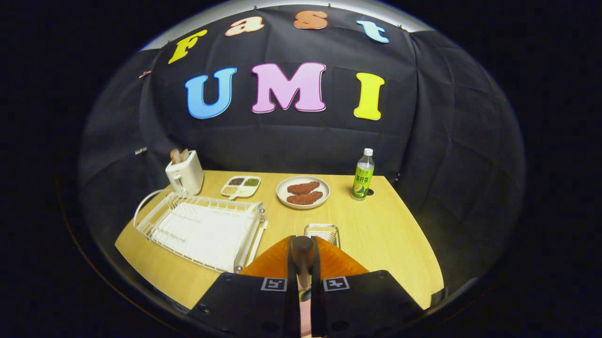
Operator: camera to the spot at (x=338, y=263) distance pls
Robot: Approx. 3.5 inches.
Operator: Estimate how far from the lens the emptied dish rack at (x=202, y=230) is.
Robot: Approx. 14.4 inches.
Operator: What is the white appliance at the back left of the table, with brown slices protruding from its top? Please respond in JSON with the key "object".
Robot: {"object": "toaster"}
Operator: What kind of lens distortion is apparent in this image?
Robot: Strong fisheye distortion with dark borders
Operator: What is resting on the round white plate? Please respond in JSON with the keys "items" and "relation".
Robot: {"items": "two reddish-brown pieces of food", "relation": "on the plate"}
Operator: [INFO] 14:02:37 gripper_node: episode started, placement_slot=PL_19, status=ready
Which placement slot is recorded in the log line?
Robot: The recorded placement slot is PL_19.
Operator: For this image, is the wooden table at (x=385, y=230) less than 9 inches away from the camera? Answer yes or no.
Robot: No.
